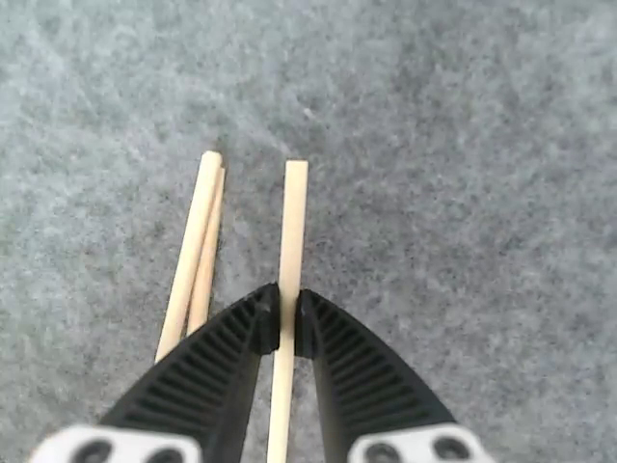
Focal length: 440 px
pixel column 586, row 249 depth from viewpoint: 120 millimeters
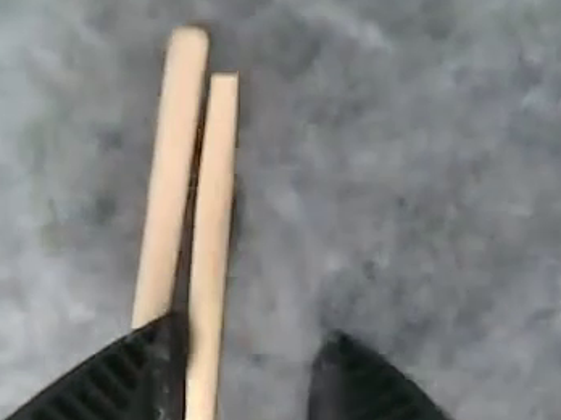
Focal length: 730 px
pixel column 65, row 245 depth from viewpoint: 117 millimeters
